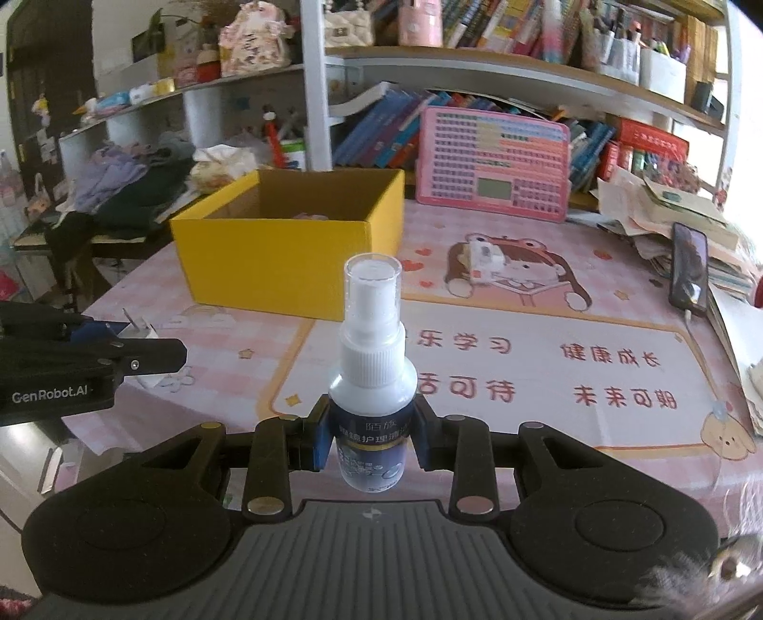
* **closer one (the white post located at (x=314, y=42), the white spray bottle located at (x=372, y=390)):** the white spray bottle
* **the white spray bottle located at (x=372, y=390) real width:** 1.0 inches
